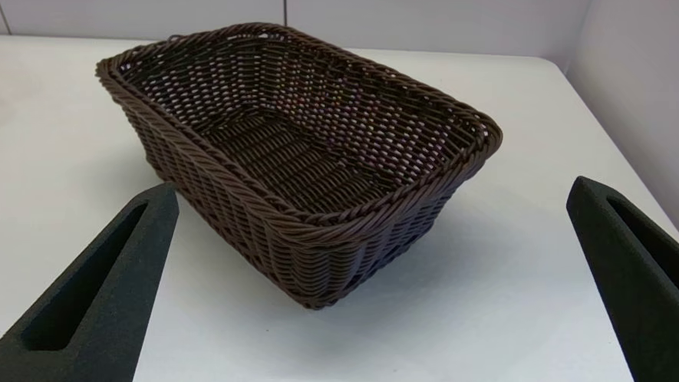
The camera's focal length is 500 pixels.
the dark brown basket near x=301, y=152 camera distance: 45.6 cm.
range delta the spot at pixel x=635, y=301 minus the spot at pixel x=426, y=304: -23.5 cm.
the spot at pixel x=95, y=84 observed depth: 58.1 cm.
